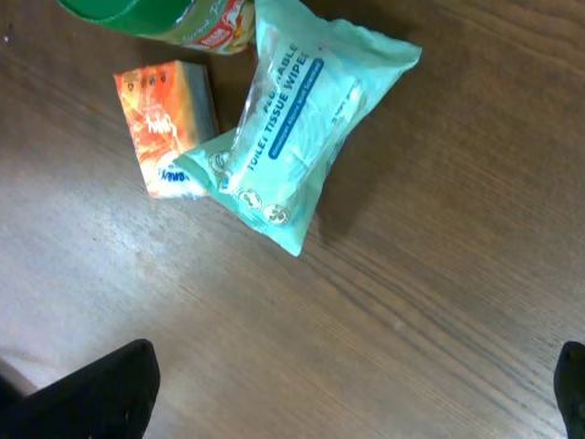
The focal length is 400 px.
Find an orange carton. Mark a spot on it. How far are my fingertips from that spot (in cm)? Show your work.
Where the fingertips would meet: at (351, 364), depth ≈ 9.5 cm
Orange carton: at (162, 90), depth ≈ 21.6 cm
Ahead = object depth - fingertip depth = 21.6 - 9.5 = 12.1 cm
Right of the fingertips ≈ -10.4 cm
Down from the fingertips ≈ -10.5 cm
Straight-line distance = √(ahead² + right² + down²) = √(12.1² + (-10.4)² + (-10.5)²) = 19.1 cm
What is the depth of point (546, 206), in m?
0.190
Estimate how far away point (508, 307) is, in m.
0.208
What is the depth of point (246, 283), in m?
0.265
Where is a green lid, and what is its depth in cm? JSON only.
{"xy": [132, 18], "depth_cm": 15.3}
